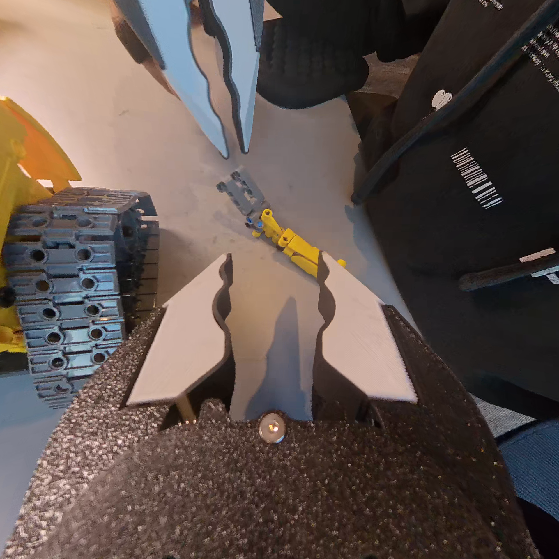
<question>Determine whether the spot at pixel column 186, row 422 is located at a distance greater than 10 centimetres from the camera.</question>
<answer>No</answer>
<question>Give the depth of the spot at pixel column 319, row 516 relative to the camera. (in centimeters) Number only.</question>
<answer>4</answer>
<question>how far away is the spot at pixel column 339, row 154 from the camera in this shot
(in centimeters) Number only.</question>
<answer>27</answer>
<question>Which is nearer in depth, the spot at pixel column 27, row 142 or the spot at pixel column 238, row 180?</question>
<answer>spot at pixel column 27, row 142</answer>
<question>quick q: the spot at pixel column 340, row 217 under 20 centimetres from the cam?</question>
<answer>No</answer>
<question>If you measured straight from the spot at pixel column 1, row 163 to the spot at pixel column 27, row 142 with a ruler, what would you get? (in centimeters) Number only.</question>
<answer>4</answer>
<question>Say the depth of the spot at pixel column 1, row 163. (in centimeters) Number only.</question>
<answer>9</answer>
